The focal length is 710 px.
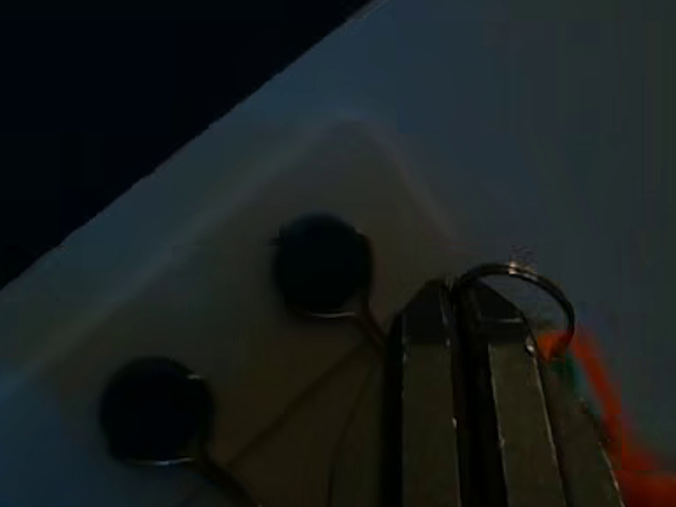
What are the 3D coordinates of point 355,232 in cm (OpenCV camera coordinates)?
(0.4, -0.4, 13.1)

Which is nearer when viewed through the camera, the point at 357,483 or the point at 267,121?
the point at 357,483

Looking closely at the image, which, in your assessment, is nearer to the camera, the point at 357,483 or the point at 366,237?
the point at 357,483

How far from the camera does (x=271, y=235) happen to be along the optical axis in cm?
13.0

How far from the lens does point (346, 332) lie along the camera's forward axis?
0.435ft

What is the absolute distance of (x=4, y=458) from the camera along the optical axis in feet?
0.41

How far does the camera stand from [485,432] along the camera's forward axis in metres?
0.08

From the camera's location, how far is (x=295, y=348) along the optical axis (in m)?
0.13

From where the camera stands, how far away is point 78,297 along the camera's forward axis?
0.415ft

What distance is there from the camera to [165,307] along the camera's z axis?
0.13 metres

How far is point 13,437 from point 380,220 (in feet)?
0.24

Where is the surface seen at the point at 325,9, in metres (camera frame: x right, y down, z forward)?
(-0.002, -0.047, 0.136)

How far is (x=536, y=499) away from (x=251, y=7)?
0.337 feet

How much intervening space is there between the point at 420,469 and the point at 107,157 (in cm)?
8.5

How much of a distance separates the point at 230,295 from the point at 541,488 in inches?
2.86

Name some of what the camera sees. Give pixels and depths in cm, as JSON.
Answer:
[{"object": "end hook", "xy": [325, 267], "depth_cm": 13.0}]

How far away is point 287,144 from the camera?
132 mm
